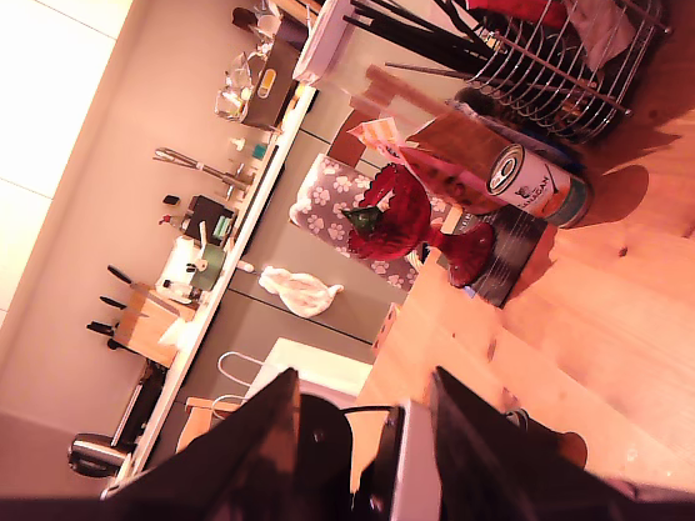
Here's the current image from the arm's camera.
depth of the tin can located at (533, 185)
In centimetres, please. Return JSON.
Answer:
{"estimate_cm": 53.7}
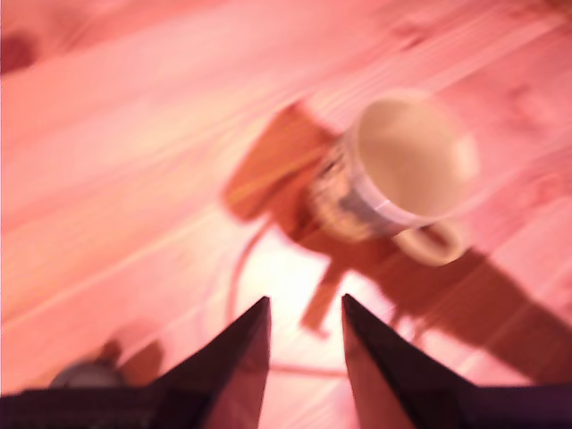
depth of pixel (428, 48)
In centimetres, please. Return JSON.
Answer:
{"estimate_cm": 36.7}
